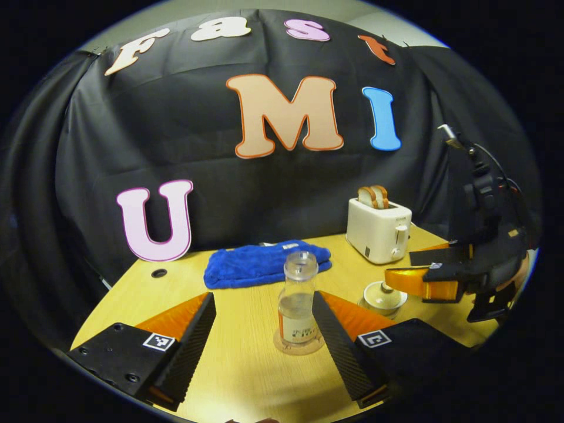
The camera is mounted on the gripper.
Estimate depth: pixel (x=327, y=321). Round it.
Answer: Depth: 10 cm.
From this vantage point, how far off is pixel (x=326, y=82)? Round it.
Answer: I'd say 47 cm.
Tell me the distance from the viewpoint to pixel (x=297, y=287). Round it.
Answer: Roughly 18 cm from the viewpoint.
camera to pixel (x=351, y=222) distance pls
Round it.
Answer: Somewhere near 56 cm.
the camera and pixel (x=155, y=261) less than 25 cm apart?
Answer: no
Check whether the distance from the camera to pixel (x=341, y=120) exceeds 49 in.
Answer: no
